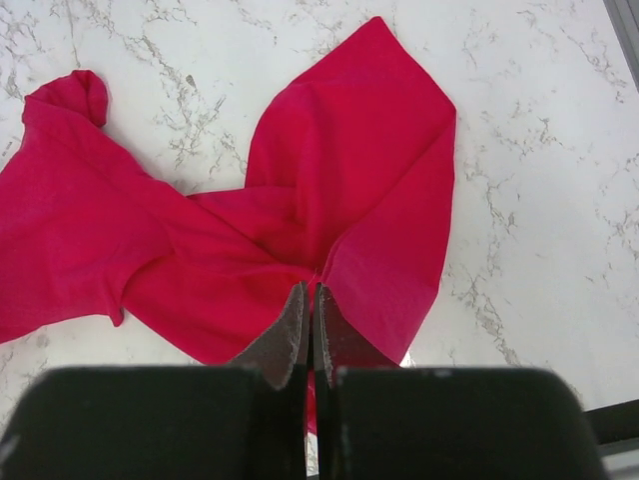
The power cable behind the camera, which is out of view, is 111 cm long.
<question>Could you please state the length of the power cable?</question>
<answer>The power cable is 111 cm long.</answer>
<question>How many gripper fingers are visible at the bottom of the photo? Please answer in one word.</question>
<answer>Two</answer>
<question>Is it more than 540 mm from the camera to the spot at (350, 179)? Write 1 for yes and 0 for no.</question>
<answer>0</answer>
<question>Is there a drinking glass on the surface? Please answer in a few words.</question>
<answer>No, there is none.</answer>
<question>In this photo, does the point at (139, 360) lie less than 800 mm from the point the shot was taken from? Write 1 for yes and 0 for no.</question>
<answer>1</answer>
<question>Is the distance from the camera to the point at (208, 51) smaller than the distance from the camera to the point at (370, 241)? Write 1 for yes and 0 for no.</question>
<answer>0</answer>
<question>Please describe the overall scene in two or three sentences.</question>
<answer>A crumpled piece of red fabric lies on a white surface with grey, marble-like veining. The dark fingers of a gripper extend from the bottom of the view, with their tips over the fabric.</answer>
